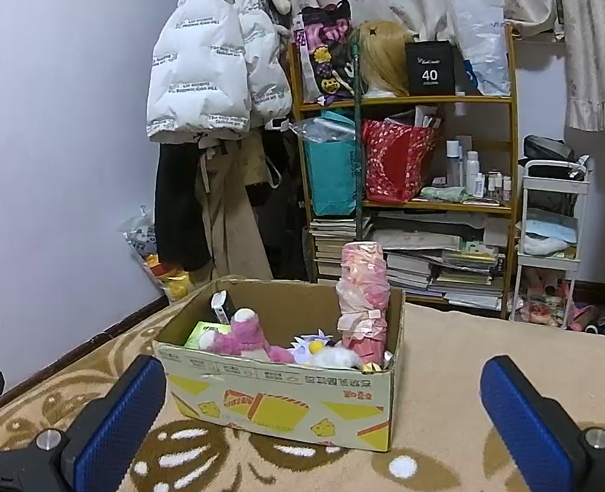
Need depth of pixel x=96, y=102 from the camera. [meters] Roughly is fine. Looks like 1.14 meters.
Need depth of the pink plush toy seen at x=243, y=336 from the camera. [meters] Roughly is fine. Looks like 0.34 meters.
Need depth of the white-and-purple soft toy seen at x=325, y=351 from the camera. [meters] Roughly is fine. Looks like 0.34 meters.
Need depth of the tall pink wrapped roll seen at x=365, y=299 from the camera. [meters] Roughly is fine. Looks like 0.39 meters.
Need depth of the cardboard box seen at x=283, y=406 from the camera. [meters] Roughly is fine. Looks like 0.33 meters.
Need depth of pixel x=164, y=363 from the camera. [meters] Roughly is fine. Looks like 0.36 meters.
